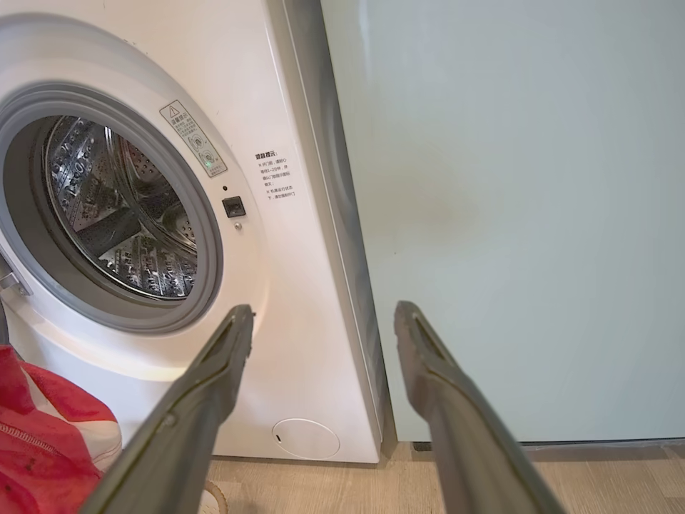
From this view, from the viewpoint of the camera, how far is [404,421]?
0.509 m

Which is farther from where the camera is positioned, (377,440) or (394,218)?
(377,440)

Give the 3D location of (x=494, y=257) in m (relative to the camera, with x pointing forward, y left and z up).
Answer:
(0.370, -0.156, -0.001)

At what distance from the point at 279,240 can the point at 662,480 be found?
0.641 meters

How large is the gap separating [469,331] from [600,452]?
0.362 metres

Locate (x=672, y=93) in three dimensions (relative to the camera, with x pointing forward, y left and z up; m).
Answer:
(0.286, -0.266, 0.132)

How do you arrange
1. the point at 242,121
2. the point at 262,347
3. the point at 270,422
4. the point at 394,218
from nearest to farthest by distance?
the point at 242,121 → the point at 394,218 → the point at 262,347 → the point at 270,422

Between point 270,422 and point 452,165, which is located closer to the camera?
point 452,165

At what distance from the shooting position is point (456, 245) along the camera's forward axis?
0.366 m

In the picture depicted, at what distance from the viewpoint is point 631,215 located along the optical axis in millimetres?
336

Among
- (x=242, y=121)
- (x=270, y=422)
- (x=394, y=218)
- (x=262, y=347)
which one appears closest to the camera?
(x=242, y=121)

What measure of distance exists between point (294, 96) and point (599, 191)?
0.949ft

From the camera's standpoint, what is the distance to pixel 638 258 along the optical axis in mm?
356

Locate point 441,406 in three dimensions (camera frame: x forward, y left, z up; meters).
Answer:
(0.074, -0.020, -0.031)

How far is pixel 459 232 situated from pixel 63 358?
64.3 centimetres

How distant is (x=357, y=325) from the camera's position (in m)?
0.435

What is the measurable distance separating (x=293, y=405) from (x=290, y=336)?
138mm

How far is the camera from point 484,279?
15.05 inches

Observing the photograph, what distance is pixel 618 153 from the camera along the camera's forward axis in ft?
1.024

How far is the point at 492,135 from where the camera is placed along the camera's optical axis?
1.027ft

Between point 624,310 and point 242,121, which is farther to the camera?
point 624,310

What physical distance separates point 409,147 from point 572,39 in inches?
5.68

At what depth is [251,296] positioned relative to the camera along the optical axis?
441mm
